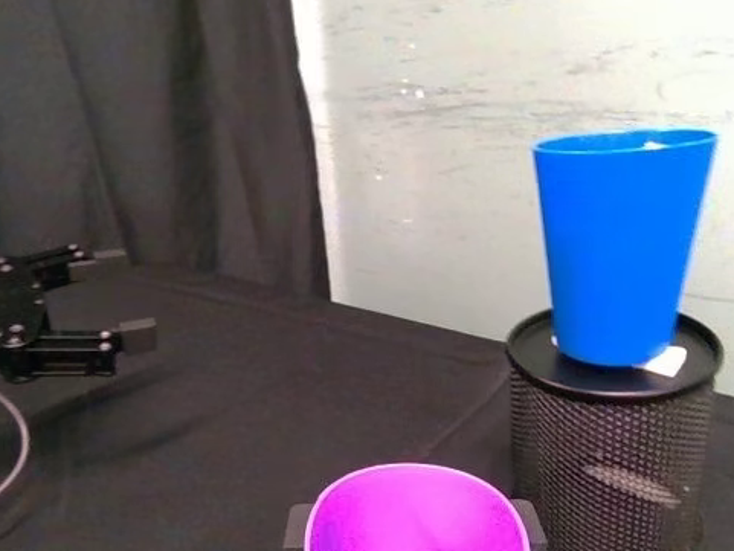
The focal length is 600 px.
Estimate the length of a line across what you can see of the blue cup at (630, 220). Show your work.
Real span ≈ 9.4 cm
Edge pixels: (623, 132), (642, 364)
Span in pixels = √((642 − 623)² + (364 − 132)²) = 233 px
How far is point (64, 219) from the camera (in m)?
0.77
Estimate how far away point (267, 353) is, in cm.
52.2
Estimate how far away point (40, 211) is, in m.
0.75
